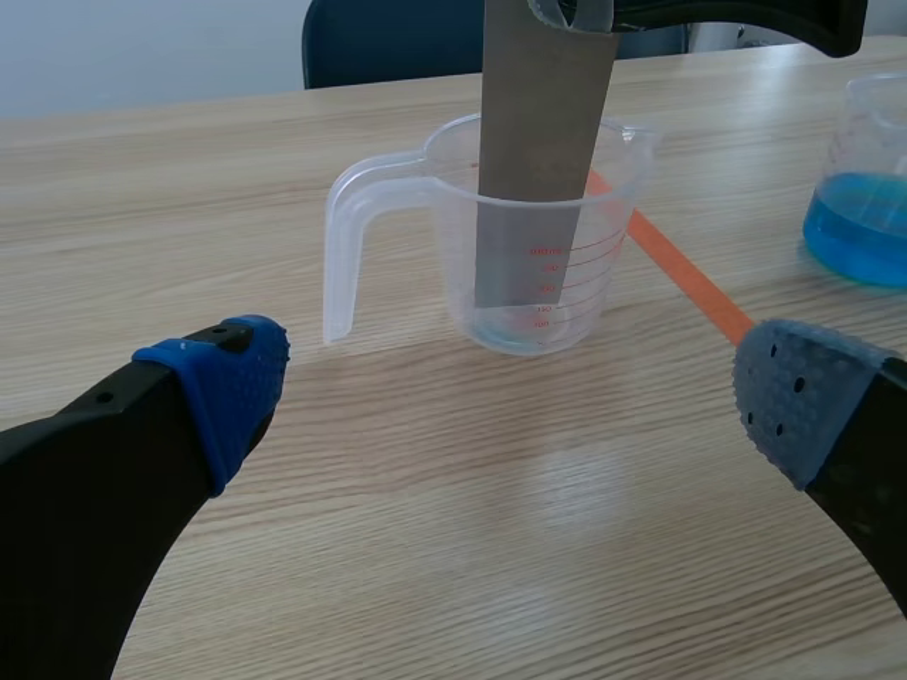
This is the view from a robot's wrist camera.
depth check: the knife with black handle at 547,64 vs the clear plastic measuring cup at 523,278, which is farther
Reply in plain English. Looks like the clear plastic measuring cup.
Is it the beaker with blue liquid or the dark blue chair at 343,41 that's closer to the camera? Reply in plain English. It's the beaker with blue liquid.
